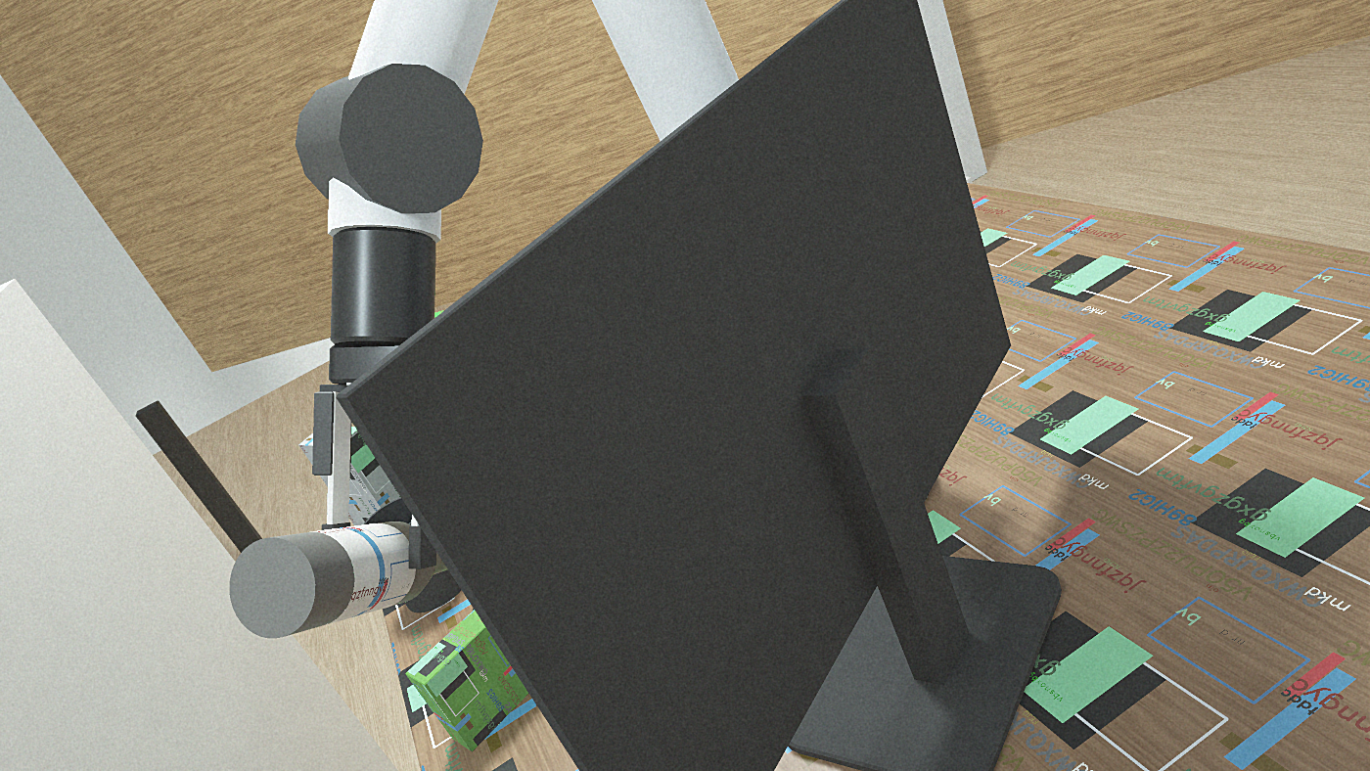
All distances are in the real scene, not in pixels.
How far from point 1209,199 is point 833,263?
3013mm

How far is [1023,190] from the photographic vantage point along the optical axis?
12.422ft

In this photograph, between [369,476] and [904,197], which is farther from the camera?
[369,476]

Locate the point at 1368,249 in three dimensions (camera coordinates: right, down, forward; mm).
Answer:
(1826, -362, 2612)

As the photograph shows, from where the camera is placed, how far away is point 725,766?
57.3cm

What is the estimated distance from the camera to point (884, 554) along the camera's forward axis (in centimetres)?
68.7

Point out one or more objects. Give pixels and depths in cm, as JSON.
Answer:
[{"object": "monitor", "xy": [734, 434], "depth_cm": 58.3}]

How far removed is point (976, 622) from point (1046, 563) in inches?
3.54

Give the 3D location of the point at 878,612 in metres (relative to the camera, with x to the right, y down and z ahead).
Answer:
(0.164, 0.193, 0.830)

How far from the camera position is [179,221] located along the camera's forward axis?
18.390ft

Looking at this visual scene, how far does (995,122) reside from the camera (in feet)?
13.951

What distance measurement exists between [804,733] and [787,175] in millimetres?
422

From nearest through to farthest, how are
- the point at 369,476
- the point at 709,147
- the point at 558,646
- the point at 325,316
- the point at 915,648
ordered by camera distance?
1. the point at 558,646
2. the point at 709,147
3. the point at 915,648
4. the point at 369,476
5. the point at 325,316

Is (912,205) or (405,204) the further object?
(912,205)

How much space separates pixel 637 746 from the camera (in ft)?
1.689

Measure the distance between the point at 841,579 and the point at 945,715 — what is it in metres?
0.142

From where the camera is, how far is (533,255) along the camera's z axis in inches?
18.20

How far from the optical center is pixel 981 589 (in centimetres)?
80.7
